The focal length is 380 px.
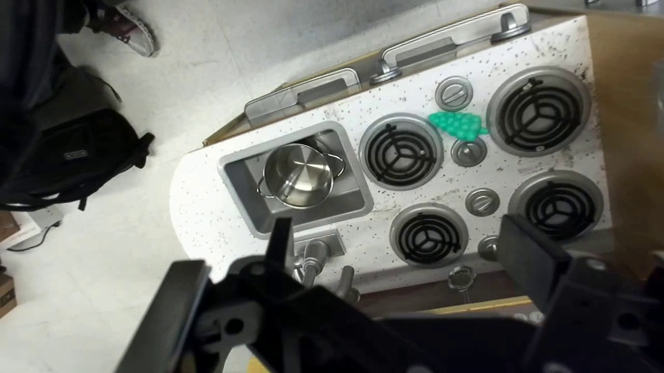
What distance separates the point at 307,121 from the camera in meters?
0.636

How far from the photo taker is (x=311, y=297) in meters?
0.095

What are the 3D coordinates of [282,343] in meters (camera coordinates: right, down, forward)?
(-0.012, 0.039, 0.096)

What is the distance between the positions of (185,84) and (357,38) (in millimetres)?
605

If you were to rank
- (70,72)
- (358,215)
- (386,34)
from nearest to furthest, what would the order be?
(358,215), (386,34), (70,72)

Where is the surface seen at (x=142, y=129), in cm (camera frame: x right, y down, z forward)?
(-69.9, -21.5, 141.0)

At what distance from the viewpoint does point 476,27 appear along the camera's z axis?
25.48 inches

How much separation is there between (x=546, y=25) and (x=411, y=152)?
0.827ft

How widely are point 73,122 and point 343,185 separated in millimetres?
1089

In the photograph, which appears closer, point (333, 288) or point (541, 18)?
point (541, 18)

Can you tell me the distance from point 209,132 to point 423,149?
3.167ft

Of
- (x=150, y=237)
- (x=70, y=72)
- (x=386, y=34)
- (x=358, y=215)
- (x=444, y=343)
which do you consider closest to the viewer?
(x=444, y=343)

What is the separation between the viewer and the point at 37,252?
5.966 ft

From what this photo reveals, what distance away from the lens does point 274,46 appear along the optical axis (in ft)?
3.882

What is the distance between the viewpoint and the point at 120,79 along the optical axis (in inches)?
52.45

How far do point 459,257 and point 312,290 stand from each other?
648 millimetres

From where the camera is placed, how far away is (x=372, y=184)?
2.181 ft

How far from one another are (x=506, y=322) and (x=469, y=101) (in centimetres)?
52.0

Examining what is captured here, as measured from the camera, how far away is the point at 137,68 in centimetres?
130.1

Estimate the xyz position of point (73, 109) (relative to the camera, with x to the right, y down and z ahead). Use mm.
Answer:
(-867, -263, 1278)

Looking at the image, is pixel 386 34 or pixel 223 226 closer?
pixel 223 226

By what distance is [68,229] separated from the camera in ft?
5.617

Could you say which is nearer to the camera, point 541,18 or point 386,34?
point 541,18
